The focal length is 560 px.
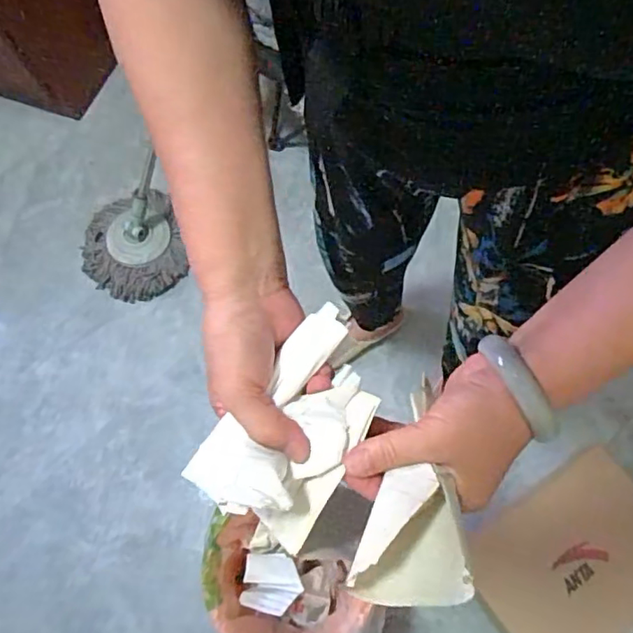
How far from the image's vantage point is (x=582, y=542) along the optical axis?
98.8cm

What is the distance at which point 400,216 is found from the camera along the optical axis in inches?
24.90

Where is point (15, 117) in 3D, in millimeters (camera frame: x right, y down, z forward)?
(-786, -520, 1469)

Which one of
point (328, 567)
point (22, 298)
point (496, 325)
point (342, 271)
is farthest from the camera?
point (22, 298)

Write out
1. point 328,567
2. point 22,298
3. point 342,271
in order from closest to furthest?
point 342,271 < point 328,567 < point 22,298

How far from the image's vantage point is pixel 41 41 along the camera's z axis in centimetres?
129.6

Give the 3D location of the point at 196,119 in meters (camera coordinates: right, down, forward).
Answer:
(-0.074, -0.122, 0.347)

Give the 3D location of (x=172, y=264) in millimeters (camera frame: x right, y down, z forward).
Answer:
(-349, -126, 1363)

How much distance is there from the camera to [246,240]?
1.163 feet

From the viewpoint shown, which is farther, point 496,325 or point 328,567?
point 328,567

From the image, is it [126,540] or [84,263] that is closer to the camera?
[126,540]

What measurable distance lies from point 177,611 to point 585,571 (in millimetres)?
767

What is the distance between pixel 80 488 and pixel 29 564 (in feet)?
0.56

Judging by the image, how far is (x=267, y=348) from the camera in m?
0.35

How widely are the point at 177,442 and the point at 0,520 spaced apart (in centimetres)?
39.8

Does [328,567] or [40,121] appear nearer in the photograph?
[328,567]

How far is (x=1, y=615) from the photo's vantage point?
1121 millimetres

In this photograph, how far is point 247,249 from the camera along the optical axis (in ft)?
1.16

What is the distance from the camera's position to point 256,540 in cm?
98.1

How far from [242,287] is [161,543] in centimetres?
99.5

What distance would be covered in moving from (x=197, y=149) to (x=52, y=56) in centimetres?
125.2

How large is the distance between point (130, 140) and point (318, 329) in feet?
4.23

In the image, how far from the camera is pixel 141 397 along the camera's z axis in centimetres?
126.5
